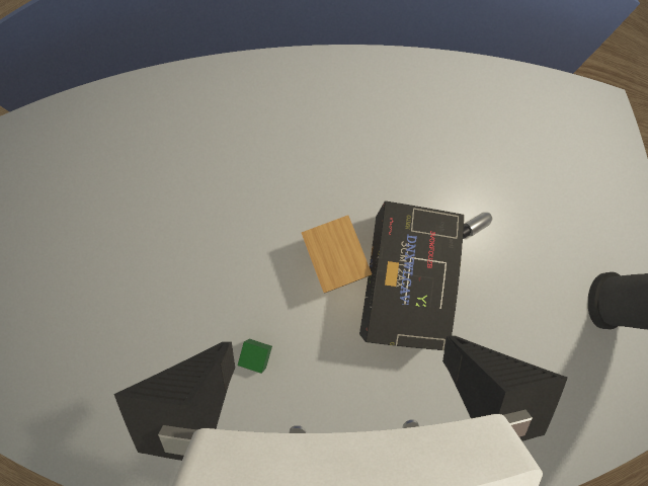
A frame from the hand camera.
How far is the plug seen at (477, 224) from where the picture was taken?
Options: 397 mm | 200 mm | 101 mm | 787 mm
397 mm
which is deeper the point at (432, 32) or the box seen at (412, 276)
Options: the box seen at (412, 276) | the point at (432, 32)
the point at (432, 32)
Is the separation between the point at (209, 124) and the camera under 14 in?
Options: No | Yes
No
